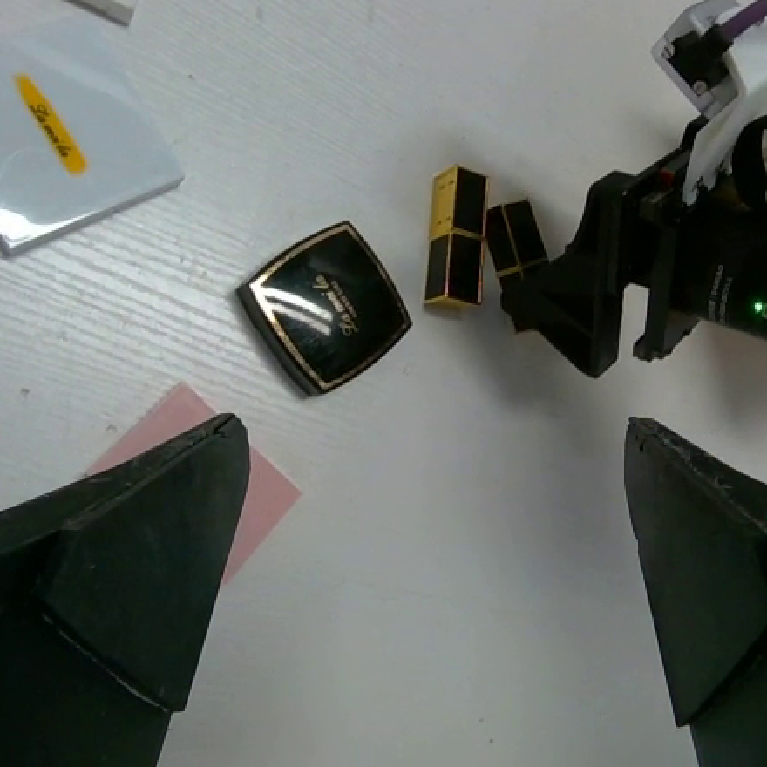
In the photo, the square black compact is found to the left of the gripper.
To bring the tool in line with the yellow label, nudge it left.
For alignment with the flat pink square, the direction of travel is left.
